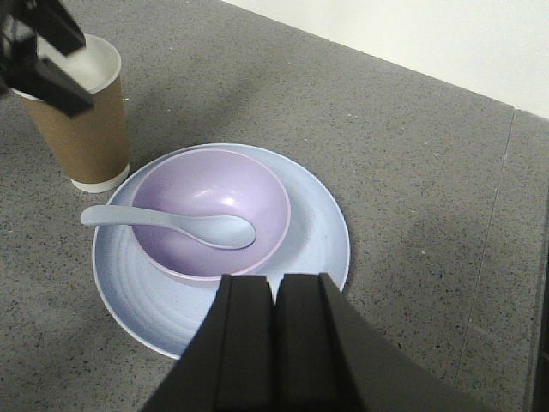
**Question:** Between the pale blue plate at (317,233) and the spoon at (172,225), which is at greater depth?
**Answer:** Of the two, the pale blue plate at (317,233) and the spoon at (172,225), the farther is the pale blue plate.

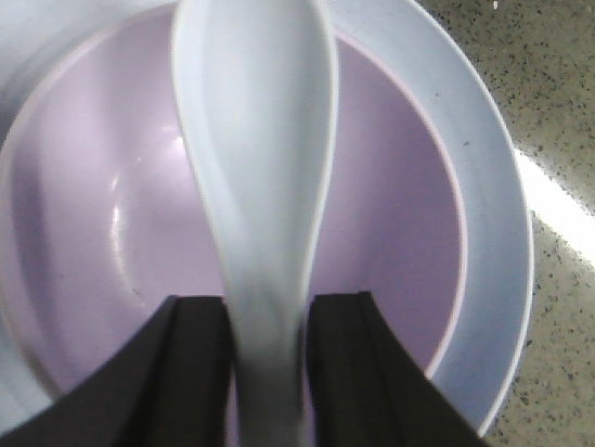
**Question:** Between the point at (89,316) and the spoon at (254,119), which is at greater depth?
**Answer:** Of the two, the point at (89,316) and the spoon at (254,119), the farther is the point at (89,316).

